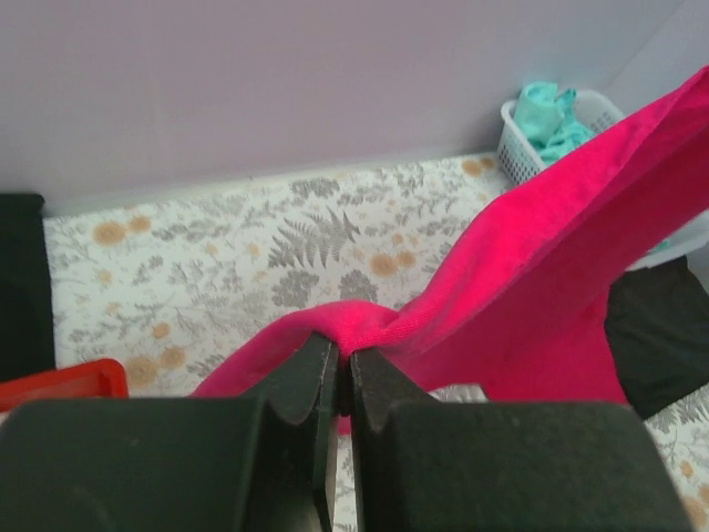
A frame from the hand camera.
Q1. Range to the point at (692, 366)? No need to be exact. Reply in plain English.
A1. The camera is 25 inches from the point at (692, 366).

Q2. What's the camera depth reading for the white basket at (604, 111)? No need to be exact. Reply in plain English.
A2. Close to 32 inches.

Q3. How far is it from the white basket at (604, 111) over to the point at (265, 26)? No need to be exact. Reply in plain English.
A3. They're about 27 inches apart.

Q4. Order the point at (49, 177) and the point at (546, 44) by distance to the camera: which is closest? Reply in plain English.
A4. The point at (49, 177) is the nearer one.

